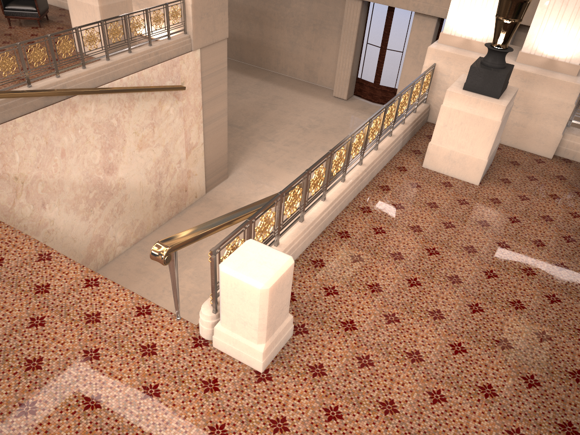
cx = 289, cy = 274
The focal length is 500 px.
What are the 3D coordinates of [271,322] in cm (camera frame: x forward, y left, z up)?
(344, 13, -33)

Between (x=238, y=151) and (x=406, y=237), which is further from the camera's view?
(x=238, y=151)

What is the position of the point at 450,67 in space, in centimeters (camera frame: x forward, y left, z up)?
(659, -211, 274)

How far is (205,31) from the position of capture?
8.60 m

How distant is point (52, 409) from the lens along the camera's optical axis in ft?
10.7

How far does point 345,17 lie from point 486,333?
12116 mm

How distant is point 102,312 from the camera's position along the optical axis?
3929 millimetres

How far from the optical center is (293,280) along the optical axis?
173 inches

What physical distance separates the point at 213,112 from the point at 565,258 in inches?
278

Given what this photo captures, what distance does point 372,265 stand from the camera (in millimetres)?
4625

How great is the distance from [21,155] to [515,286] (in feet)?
20.0

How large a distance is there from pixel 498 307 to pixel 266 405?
2262 millimetres

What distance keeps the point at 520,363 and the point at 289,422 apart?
6.24ft

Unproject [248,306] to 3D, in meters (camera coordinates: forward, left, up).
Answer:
(3.29, 0.27, -0.21)

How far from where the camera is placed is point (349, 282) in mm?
4429

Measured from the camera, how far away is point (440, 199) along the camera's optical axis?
5.59 m

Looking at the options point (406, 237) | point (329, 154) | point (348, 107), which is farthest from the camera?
point (348, 107)

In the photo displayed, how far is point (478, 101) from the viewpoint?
5.38 meters

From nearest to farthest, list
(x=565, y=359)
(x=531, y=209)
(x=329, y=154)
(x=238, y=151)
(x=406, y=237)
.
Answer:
(x=565, y=359) → (x=329, y=154) → (x=406, y=237) → (x=531, y=209) → (x=238, y=151)

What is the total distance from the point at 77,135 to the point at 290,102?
8632 mm

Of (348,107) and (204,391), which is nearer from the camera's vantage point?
(204,391)

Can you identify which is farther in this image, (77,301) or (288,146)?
(288,146)

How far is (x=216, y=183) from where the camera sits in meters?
10.8
